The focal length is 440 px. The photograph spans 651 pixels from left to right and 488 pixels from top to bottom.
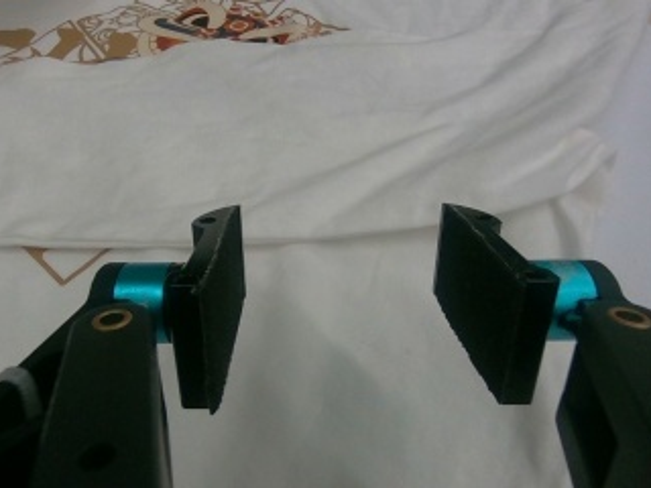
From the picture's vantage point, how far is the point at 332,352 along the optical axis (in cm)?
14.1

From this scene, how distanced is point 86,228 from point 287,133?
9.5 centimetres

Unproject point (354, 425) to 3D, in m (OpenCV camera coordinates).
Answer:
(0.008, 0.052, 0.126)

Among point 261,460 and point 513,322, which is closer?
point 513,322

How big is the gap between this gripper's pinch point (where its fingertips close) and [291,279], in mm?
45

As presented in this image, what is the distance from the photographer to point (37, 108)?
21.4 centimetres

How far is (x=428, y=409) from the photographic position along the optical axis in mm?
132

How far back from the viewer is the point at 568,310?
8.3 centimetres

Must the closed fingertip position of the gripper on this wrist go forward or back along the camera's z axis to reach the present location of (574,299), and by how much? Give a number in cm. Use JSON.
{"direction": "back", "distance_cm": 3.0}

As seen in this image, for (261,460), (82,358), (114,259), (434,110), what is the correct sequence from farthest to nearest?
(434,110) → (114,259) → (261,460) → (82,358)

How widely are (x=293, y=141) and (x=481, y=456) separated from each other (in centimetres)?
14.1

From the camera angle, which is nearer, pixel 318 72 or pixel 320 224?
pixel 320 224

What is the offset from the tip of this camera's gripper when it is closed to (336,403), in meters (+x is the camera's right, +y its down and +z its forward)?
(0.002, 0.039, 0.018)

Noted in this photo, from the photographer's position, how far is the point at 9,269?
6.00 inches

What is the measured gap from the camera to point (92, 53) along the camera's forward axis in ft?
0.817

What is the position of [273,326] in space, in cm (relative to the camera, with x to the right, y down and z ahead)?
(-1.7, 2.7, 14.4)

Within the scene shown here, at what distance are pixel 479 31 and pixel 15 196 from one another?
0.919 feet

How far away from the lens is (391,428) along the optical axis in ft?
0.417

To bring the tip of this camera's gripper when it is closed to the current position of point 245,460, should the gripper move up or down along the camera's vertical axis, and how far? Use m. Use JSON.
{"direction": "down", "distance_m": 0.050}

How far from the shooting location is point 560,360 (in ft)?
0.429

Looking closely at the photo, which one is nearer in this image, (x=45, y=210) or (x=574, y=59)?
(x=45, y=210)

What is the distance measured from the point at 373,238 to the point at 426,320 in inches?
1.44

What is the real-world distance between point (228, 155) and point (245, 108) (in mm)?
35

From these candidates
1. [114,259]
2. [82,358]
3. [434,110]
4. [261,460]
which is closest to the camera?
[82,358]

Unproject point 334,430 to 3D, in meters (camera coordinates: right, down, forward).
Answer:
(0.002, 0.053, 0.125)

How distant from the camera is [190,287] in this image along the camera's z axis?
0.074 metres

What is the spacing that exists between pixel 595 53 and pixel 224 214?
0.275 meters
